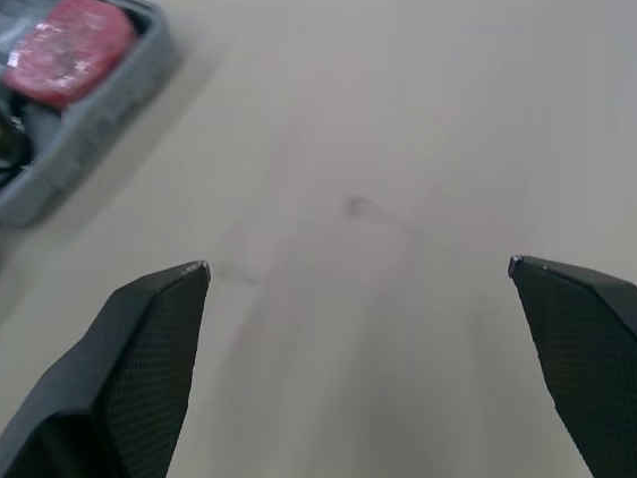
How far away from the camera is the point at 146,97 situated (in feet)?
0.720

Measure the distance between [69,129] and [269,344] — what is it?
130mm

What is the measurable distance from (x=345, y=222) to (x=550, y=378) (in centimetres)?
9.3

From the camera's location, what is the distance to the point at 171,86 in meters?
0.222

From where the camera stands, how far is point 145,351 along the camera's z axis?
2.58 inches

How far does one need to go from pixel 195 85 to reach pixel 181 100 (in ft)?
0.034

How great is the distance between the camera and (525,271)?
9.5cm

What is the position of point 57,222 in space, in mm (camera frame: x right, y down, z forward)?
(-113, -7, 191)

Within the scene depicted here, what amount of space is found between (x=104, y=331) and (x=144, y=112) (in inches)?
6.97

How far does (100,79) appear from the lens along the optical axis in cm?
20.0

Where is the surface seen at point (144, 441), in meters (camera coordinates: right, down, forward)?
(-0.025, 0.030, 0.065)

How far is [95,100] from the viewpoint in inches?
7.67

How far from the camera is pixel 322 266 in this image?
0.521 ft

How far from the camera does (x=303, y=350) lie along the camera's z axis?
143mm

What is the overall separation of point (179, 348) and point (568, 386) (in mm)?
70

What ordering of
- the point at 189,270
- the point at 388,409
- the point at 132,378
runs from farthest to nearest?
the point at 388,409, the point at 189,270, the point at 132,378

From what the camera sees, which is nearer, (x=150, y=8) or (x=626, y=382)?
(x=626, y=382)

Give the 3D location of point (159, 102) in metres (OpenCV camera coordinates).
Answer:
(-0.078, -0.067, 0.218)

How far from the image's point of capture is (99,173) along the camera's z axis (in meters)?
0.202

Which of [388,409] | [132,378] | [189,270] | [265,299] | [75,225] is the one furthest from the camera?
[75,225]

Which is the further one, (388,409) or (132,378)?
(388,409)

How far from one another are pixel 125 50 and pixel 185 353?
0.175m
